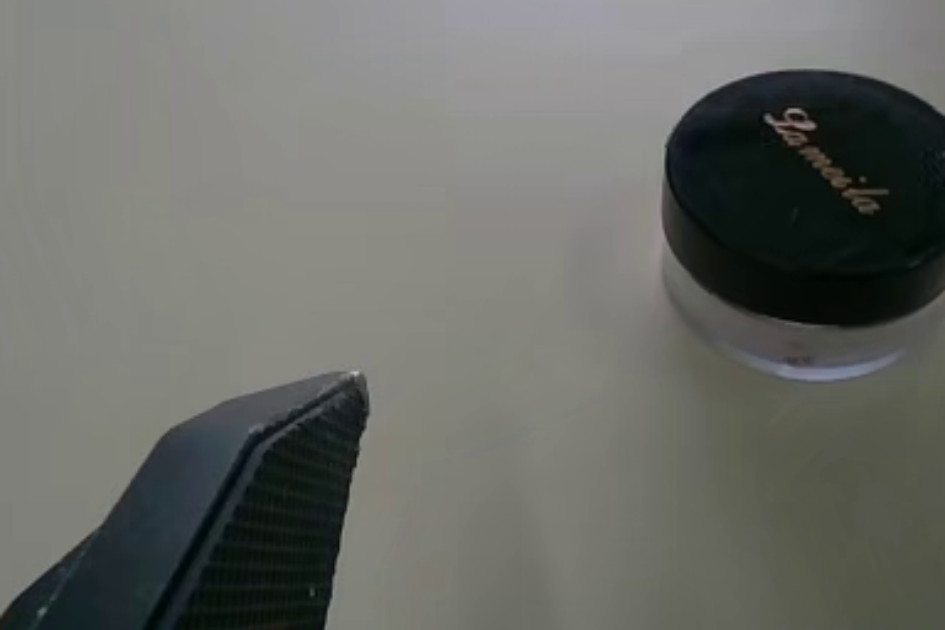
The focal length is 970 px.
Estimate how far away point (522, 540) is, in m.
0.14
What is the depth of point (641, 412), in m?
0.16
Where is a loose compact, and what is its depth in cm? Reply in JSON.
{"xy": [818, 220], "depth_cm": 15.4}
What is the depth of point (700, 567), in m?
0.14
